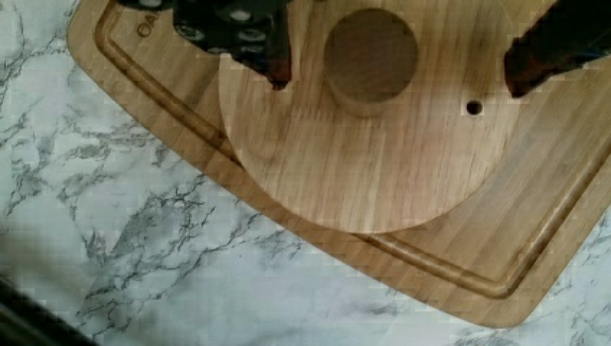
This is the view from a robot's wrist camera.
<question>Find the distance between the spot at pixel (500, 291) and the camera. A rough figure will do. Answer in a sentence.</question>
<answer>Judging by eye, the spot at pixel (500, 291) is 23 centimetres from the camera.</answer>
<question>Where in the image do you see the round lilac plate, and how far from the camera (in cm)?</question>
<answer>I don't see the round lilac plate anywhere in the frame.</answer>
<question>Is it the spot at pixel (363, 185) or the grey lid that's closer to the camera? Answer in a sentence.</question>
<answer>I can't answer that: there isn't a grey lid in the photo.</answer>
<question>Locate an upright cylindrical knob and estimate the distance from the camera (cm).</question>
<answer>(371, 56), 14 centimetres</answer>
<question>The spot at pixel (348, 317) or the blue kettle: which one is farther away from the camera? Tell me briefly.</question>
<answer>I can't spot any blue kettle.</answer>
